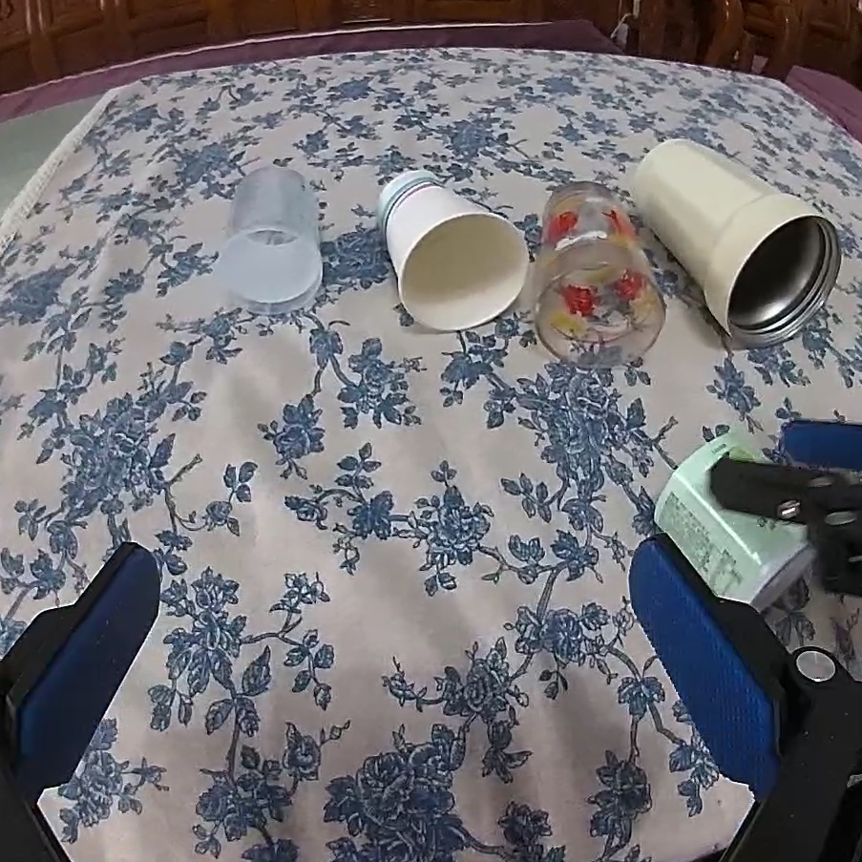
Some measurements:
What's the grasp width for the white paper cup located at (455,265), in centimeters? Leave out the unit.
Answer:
6.7
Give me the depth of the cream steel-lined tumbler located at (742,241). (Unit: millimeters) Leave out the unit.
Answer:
258
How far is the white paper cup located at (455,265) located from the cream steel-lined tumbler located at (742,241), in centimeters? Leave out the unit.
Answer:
15.2
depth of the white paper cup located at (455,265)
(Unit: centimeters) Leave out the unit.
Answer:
29.4
